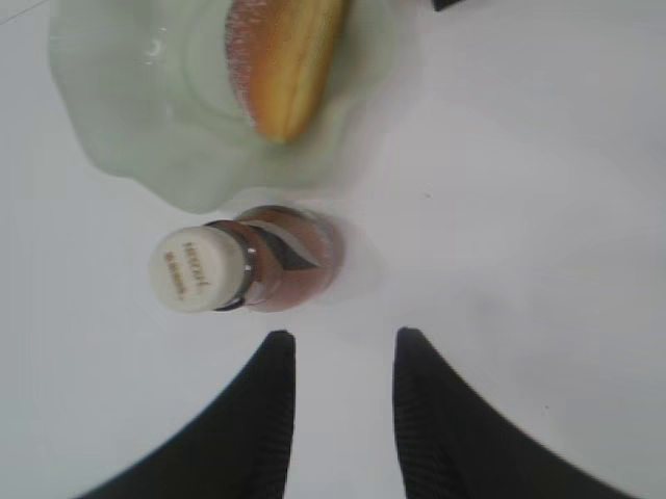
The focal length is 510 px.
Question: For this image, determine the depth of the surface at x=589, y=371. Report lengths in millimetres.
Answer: 309

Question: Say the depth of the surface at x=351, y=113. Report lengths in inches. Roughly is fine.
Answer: 13

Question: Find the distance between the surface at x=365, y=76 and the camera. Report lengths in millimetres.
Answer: 287

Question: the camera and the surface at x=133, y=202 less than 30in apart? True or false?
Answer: True

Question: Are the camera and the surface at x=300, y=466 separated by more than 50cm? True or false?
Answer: False

